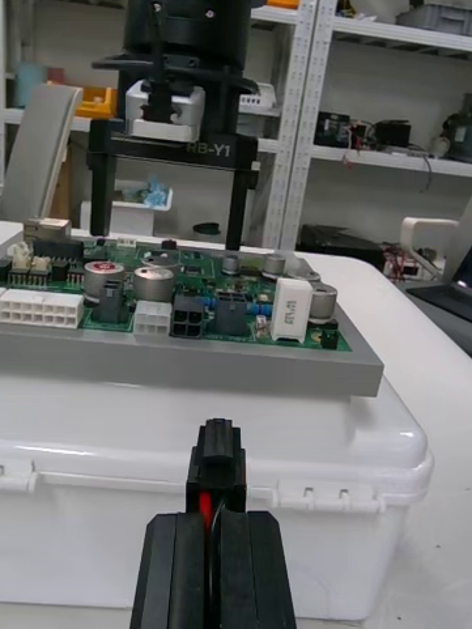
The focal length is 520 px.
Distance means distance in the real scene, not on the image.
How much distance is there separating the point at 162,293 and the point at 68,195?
2.798 meters

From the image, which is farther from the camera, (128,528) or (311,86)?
(311,86)

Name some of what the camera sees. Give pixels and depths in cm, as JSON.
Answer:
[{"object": "black plug", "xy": [217, 468], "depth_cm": 12.2}]

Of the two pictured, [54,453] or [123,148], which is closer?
[54,453]

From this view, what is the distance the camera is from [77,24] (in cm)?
276.1

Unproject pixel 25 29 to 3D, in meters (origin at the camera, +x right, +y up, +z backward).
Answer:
(-1.140, 1.547, -2.680)

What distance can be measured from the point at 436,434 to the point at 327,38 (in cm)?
249.7

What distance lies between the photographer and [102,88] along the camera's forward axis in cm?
289.3

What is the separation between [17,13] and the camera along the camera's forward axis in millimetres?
2550

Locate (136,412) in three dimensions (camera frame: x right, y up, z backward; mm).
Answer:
(-42, -41, -215)

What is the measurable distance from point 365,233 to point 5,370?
10.616ft

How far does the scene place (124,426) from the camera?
21.5 cm

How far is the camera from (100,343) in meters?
0.199

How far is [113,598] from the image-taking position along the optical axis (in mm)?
258

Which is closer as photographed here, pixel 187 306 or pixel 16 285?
pixel 187 306

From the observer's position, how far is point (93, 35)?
2790 mm

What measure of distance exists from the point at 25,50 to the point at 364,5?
188.6 centimetres

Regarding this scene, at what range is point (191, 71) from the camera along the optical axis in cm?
29.3
